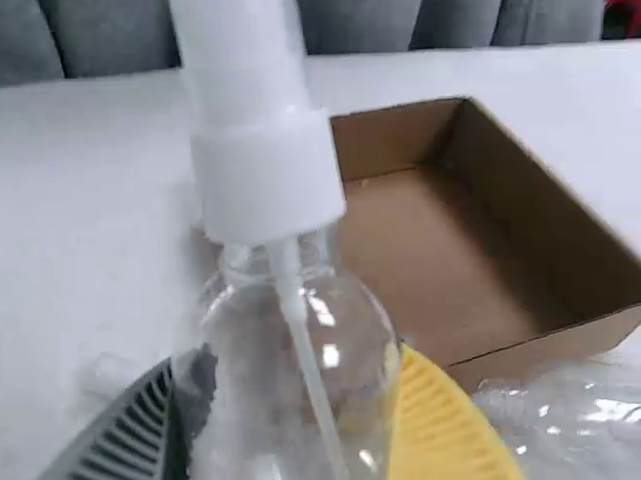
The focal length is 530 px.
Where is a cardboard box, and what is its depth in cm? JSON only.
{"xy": [501, 277], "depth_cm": 28.3}
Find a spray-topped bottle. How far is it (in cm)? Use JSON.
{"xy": [287, 408], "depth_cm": 9.1}
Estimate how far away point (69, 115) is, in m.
0.35
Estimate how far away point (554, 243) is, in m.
0.27
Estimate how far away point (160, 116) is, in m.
0.36
